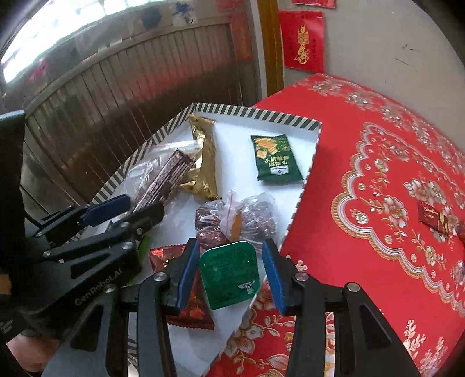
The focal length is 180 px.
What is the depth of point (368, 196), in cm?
17.2
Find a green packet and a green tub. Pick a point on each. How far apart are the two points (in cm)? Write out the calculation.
Green packet: pixel (276, 160), depth: about 20.6 cm
Green tub: pixel (229, 273), depth: about 10.5 cm
Gap in the image plane: about 10.6 cm
Depth gap = 20.6 - 10.5 = 10.1 cm
Straight-line distance = sqrt(gap in the image plane^2 + depth gap^2) = sqrt(10.6^2 + 10.1^2) = 14.6 cm
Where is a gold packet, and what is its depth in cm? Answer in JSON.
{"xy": [203, 162], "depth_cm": 19.3}
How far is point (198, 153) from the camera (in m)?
0.205
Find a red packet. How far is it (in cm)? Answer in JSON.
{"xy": [197, 309], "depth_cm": 11.8}
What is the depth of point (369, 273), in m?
0.122
